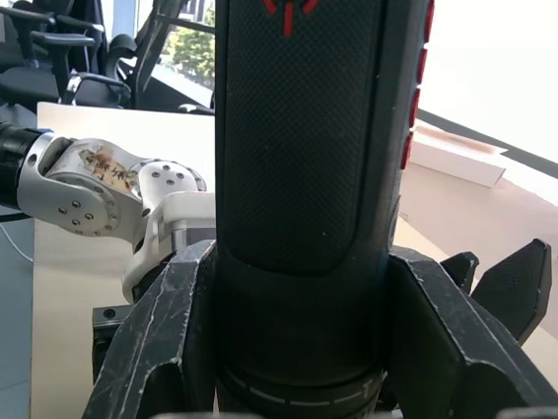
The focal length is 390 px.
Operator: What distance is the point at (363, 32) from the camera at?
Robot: ~56 millimetres
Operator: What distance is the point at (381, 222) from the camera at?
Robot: ~67 millimetres
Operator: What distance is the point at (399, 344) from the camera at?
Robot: ~76 millimetres
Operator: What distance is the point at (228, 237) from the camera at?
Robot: ~70 millimetres
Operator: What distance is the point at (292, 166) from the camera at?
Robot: ~61 millimetres
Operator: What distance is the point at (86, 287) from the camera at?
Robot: ~261 millimetres
